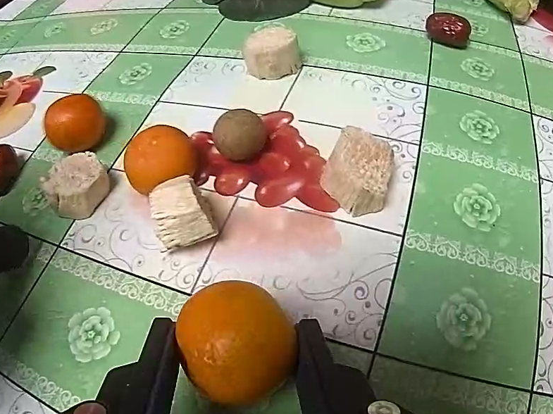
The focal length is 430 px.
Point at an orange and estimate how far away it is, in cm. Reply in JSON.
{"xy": [235, 344], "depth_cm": 10.0}
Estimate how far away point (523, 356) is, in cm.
11.7
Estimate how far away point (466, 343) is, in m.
0.125
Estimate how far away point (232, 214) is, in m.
0.173
